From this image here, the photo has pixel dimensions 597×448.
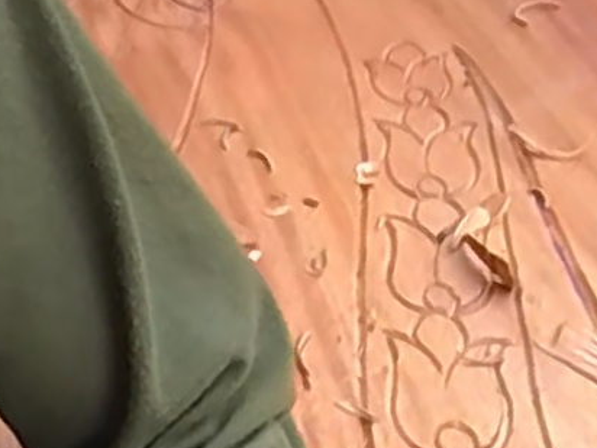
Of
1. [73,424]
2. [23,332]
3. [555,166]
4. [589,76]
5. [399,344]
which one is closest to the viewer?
[23,332]

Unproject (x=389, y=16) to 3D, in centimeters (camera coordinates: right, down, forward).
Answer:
(6.8, -15.6, 75.4)

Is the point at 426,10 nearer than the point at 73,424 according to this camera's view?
No

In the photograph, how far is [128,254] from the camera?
12.00 inches

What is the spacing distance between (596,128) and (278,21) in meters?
0.239

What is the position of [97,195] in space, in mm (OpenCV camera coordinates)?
(-60, -9, 297)

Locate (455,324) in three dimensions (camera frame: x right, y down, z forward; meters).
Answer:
(0.085, 0.054, 0.557)

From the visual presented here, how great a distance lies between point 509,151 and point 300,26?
18.8cm

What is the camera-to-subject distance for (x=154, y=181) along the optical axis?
1.095 feet

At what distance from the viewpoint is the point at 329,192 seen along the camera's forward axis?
2.026ft

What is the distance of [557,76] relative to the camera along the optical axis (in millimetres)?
720

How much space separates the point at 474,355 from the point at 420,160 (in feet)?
0.507

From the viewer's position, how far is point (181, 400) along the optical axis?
343 millimetres

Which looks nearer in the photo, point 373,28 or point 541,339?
point 541,339

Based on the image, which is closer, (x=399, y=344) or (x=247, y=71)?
(x=399, y=344)

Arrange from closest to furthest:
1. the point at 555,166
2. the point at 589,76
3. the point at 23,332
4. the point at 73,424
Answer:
the point at 23,332 → the point at 73,424 → the point at 555,166 → the point at 589,76

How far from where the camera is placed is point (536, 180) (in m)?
0.641

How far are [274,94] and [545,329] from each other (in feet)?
0.810

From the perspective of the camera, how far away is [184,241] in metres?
0.347

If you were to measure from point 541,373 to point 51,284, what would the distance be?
31.7 cm

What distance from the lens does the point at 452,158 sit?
653 millimetres

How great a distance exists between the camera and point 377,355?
536mm

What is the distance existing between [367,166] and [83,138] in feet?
1.207
